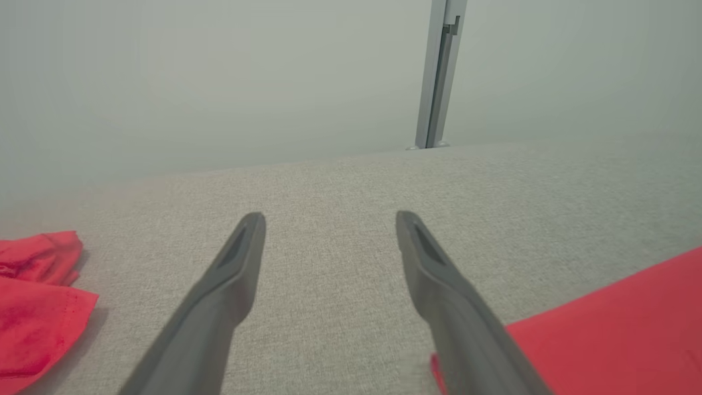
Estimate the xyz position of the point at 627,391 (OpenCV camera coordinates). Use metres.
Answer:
(0.152, 0.107, 0.188)

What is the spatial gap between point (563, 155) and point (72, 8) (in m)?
0.737

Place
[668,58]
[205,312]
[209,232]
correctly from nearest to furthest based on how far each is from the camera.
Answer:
[205,312], [209,232], [668,58]

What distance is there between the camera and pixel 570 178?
358 millimetres

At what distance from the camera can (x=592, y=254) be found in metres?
0.257

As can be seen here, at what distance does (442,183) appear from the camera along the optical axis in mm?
347

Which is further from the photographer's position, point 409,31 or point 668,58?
point 668,58

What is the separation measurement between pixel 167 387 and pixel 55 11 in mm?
670

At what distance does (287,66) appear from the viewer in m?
0.594

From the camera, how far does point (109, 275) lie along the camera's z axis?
24.0 cm

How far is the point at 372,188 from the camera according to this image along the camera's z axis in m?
0.342

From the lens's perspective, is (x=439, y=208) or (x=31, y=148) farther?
(x=31, y=148)

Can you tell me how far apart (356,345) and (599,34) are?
848mm

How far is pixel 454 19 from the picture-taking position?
0.627 meters

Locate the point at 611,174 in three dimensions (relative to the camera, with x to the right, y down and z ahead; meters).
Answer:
(0.285, -0.025, 0.368)

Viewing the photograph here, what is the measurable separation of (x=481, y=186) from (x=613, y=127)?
2.471 feet

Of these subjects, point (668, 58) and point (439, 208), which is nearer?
point (439, 208)

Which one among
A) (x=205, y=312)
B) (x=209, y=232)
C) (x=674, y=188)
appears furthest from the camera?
(x=674, y=188)

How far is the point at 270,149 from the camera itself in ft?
2.214

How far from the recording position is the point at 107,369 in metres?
0.182

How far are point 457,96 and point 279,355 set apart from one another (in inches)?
26.38

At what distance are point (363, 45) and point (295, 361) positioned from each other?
1.853ft

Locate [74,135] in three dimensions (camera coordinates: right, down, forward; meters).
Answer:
(-0.506, -0.111, 0.565)
